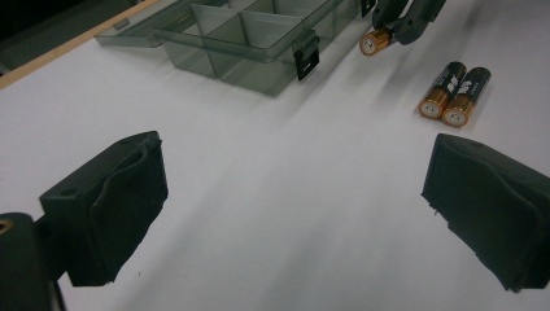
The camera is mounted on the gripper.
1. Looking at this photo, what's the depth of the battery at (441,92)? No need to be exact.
Roughly 18 centimetres from the viewpoint.
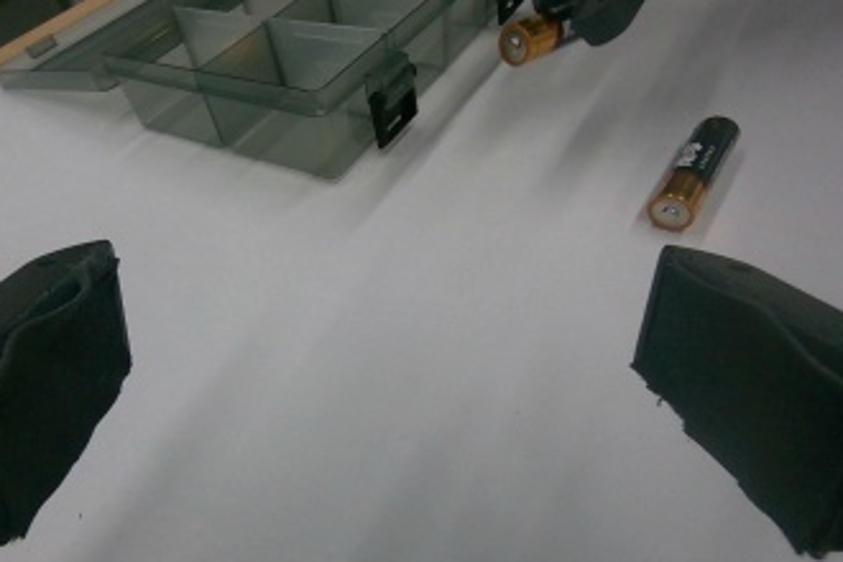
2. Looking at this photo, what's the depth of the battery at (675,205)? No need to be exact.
Roughly 18 centimetres from the viewpoint.
